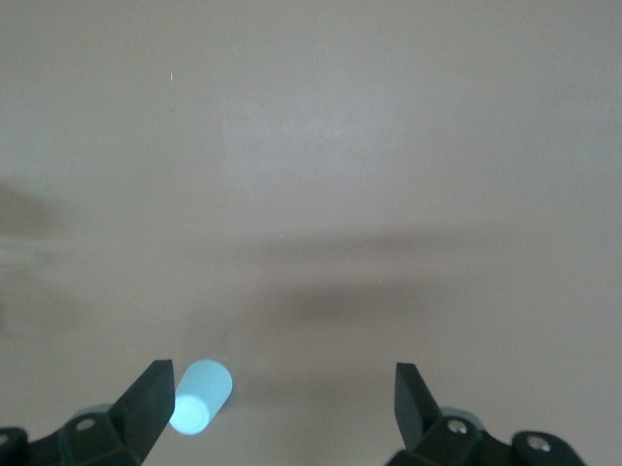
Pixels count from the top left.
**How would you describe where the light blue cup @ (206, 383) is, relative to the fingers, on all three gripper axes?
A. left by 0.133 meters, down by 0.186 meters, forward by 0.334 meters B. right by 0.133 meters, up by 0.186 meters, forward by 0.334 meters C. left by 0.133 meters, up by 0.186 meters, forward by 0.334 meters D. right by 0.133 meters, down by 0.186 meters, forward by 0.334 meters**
A

